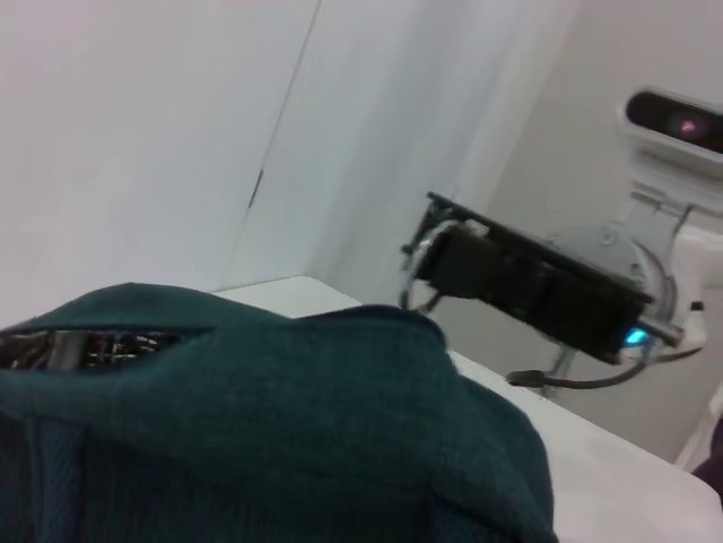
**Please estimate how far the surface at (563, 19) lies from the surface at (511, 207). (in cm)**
Around 47.6 centimetres, point to point.

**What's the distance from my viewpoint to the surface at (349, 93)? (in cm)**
Looks like 83.7 centimetres.

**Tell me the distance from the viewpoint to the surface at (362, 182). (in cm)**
I'd say 99.3 centimetres.

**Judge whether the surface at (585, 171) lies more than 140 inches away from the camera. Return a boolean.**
false

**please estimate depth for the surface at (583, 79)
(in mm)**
I'd say 1716 millimetres.

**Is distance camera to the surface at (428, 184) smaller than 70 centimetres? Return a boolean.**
false

